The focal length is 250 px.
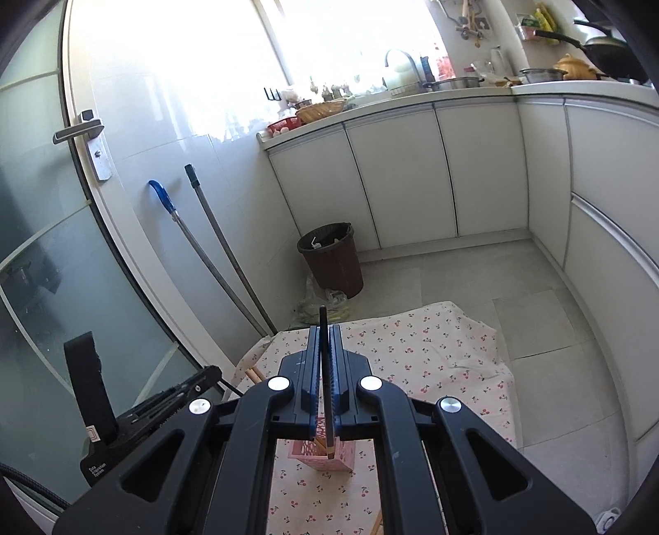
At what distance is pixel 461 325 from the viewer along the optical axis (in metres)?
0.50

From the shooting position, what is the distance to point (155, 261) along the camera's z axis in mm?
459

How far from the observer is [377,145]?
38.65 inches

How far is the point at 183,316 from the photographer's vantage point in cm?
51.1

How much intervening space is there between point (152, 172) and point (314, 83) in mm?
1331

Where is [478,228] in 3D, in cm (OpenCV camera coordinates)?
(74.6, -21.4, 106.3)

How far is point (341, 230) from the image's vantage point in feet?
3.92

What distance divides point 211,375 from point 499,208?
1.27 m

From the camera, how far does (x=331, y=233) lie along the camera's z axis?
121.7 cm

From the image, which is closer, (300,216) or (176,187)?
(176,187)

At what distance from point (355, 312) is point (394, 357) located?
0.57 metres

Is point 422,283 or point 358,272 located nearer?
point 422,283

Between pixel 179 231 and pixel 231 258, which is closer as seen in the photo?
pixel 179 231

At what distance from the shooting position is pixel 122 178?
460mm

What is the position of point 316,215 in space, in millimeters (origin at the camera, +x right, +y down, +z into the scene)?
(-45, -284, 1262)

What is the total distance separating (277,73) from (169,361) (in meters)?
1.78

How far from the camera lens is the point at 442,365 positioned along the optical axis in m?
0.43
